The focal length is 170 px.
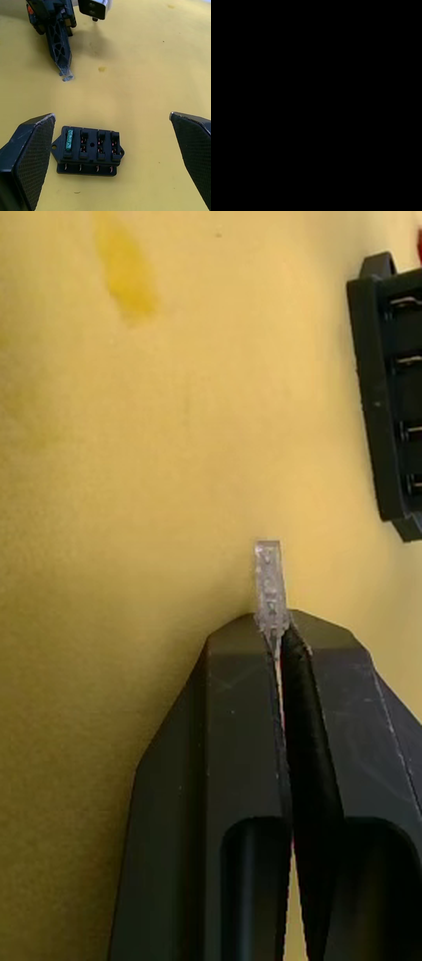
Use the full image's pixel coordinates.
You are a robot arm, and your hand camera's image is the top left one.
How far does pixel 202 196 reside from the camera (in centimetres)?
7.7

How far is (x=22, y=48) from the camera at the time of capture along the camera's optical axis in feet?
0.77

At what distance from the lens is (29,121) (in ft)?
0.27

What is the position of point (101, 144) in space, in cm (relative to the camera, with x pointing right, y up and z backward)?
(-0.4, -4.1, -17.8)

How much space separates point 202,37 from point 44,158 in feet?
1.35

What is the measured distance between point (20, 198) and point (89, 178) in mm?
127

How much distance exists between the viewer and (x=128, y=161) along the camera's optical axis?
0.20m

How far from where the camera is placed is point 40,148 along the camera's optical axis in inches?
3.02

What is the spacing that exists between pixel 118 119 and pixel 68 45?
12.7cm

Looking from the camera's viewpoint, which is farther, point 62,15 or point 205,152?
point 62,15

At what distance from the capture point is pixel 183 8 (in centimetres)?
40.8

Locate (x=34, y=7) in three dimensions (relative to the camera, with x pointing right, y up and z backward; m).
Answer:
(-0.089, 0.123, -0.208)

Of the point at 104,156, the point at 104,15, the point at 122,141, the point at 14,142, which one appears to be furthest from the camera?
the point at 104,15

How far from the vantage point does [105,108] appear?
22.4cm

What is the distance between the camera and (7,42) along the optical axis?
23.4cm

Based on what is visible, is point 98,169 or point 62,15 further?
point 62,15

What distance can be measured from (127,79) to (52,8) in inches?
5.58

